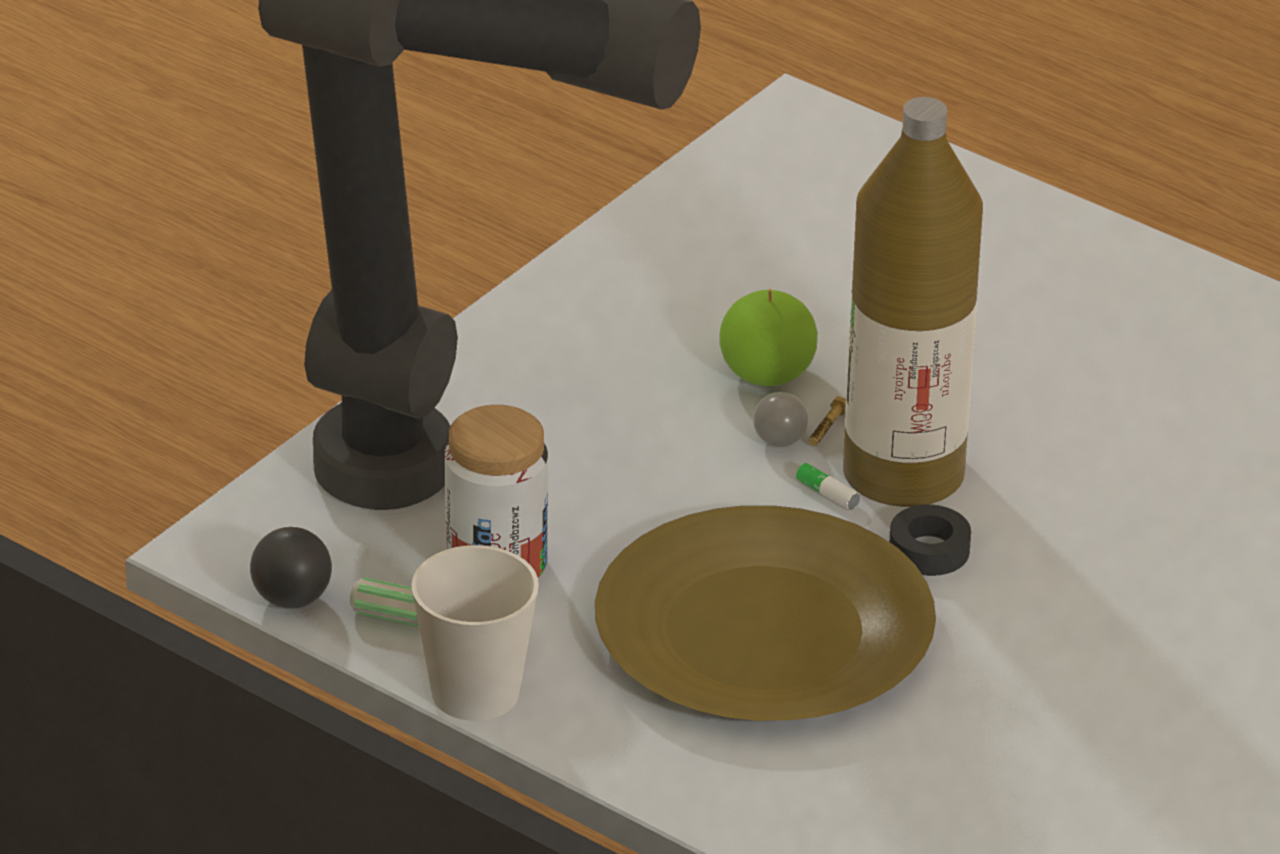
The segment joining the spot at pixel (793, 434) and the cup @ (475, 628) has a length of 0.39 m.
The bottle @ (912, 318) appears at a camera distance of 3.62 m.
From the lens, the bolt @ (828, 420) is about 3.79 m away.
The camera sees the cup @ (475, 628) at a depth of 3.46 m.
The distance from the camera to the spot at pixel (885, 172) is 3.59 m.
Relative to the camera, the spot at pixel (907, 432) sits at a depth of 3.68 m.
